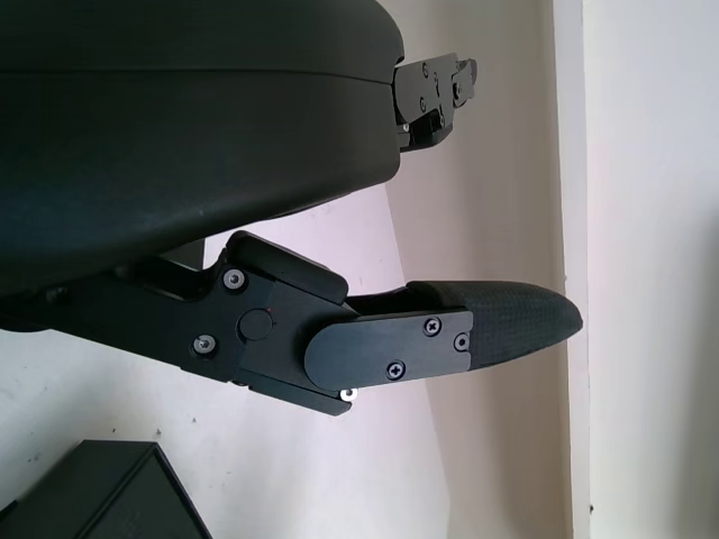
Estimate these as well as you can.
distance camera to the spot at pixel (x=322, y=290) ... 8.0 cm.
